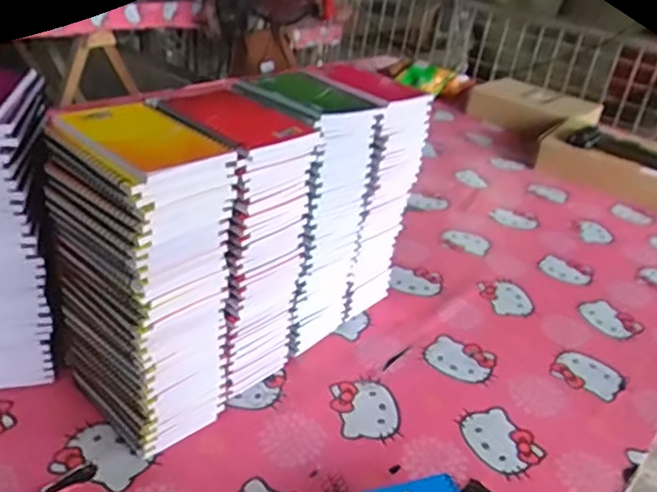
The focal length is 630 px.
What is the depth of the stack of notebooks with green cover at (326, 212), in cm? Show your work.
Edge pixels: (269, 74), (323, 338)
Real size ~ 29.9 cm
Apparent size = sqrt((323 - 269)**2 + (338 - 74)**2) = 269 px
Distance from the camera = focal length * real size / apparent size = 630 * 29.9 / 269 = 70.0 cm
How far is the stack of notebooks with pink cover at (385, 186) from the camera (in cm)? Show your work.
Edge pixels: (328, 64), (367, 308)
Real size ~ 30.5 cm
Apparent size = sqrt((367 - 328)**2 + (308 - 64)**2) = 247 px
Distance from the camera = focal length * real size / apparent size = 630 * 30.5 / 247 = 77.8 cm
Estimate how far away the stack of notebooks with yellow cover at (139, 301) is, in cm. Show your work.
Edge pixels: (144, 104), (133, 450)
Real size ~ 31.0 cm
Apparent size = sqrt((144 - 133)**2 + (450 - 104)**2) = 346 px
Distance from the camera = focal length * real size / apparent size = 630 * 31.0 / 346 = 56.4 cm
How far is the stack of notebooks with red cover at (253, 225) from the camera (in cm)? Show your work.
Edge pixels: (209, 91), (281, 368)
Real size ~ 28.4 cm
Apparent size = sqrt((281 - 209)**2 + (368 - 91)**2) = 286 px
Distance from the camera = focal length * real size / apparent size = 630 * 28.4 / 286 = 62.6 cm
